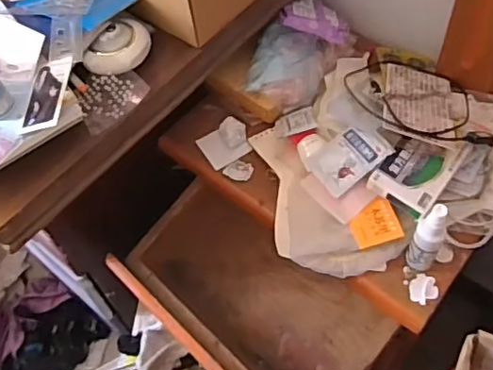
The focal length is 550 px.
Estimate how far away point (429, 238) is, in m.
0.590
